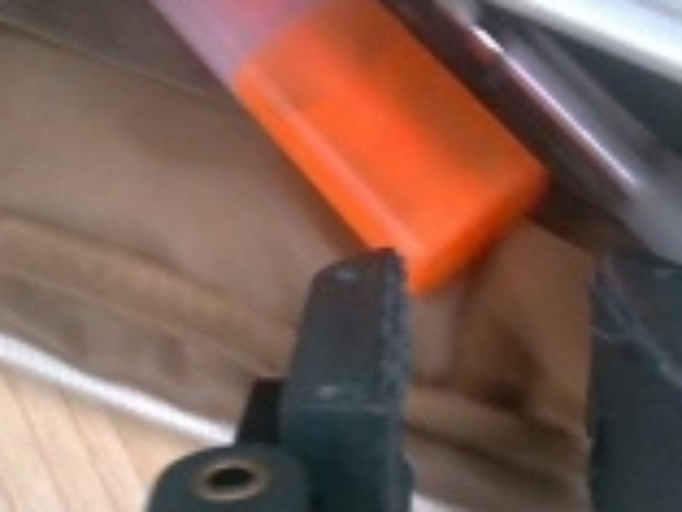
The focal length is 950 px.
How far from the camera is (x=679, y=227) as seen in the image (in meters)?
0.120

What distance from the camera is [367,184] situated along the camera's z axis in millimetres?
109

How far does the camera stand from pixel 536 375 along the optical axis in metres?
0.122

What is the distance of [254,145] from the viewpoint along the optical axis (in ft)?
0.456

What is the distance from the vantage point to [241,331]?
0.127 metres

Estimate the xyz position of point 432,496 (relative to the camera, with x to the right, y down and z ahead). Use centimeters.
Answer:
(1.2, 3.1, 12.1)

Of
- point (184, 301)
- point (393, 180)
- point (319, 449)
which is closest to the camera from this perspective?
point (319, 449)

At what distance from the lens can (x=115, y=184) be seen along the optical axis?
138mm

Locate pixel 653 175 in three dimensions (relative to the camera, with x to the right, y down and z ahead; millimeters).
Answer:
(42, -11, 123)

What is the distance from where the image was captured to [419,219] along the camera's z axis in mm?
106

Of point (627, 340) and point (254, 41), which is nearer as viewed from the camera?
point (627, 340)

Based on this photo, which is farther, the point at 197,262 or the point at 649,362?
the point at 197,262

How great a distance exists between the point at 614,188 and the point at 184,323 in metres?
0.060

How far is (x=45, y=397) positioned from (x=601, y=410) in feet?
0.271

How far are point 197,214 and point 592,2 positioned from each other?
0.071m

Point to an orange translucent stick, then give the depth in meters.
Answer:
[375,141], 0.112 meters

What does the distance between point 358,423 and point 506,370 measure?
5.6cm

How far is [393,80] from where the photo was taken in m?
0.116
